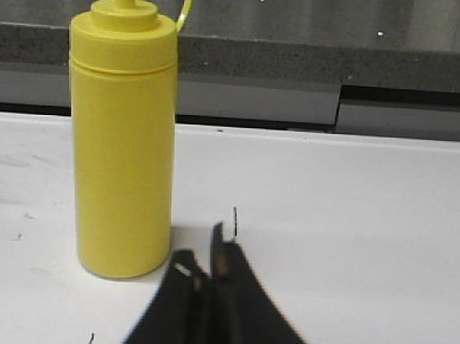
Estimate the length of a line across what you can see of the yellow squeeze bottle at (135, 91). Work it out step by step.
True size: about 6.0 cm
Edges: (71, 83), (175, 96)
Size in the image = sqrt((175 - 71)^2 + (96 - 83)^2) = 105 px
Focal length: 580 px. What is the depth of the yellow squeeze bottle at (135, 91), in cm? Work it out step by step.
Depth = focal length * true size / size in the image = 580 * 6.0 / 105 = 33.1 cm
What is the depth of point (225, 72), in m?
0.575
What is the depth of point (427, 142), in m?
0.589
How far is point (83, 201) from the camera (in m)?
0.364
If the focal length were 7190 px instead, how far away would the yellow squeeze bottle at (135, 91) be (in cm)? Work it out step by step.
Depth = focal length * true size / size in the image = 7190 * 6.0 / 105 = 410.9 cm
